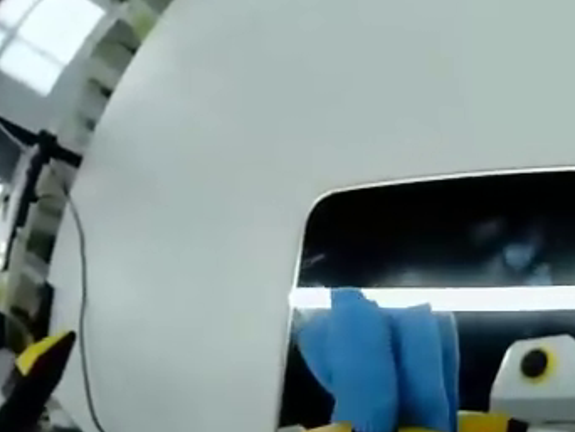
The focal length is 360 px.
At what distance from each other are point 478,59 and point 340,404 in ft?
0.595

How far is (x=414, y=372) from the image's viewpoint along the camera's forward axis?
10.0cm

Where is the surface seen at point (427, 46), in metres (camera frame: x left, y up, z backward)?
(-0.079, 0.107, -0.187)

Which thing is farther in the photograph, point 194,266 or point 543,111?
point 194,266

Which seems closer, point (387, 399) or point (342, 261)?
point (387, 399)

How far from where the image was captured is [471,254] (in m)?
0.123

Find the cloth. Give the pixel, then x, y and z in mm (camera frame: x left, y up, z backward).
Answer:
(375, 362), at (-27, -45, -101)

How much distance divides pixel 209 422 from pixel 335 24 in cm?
29.7

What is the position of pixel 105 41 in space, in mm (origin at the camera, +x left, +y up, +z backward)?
(2395, 2252, -3687)

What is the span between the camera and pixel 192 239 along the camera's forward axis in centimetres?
25.4

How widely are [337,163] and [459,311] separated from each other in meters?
0.105

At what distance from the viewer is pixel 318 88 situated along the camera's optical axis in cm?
23.0

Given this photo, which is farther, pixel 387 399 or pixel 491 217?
pixel 491 217

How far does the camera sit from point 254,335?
0.598 ft

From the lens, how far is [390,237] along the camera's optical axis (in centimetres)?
14.9

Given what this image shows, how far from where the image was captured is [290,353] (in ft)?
0.523

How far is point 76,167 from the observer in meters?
0.855

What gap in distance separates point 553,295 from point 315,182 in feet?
0.439
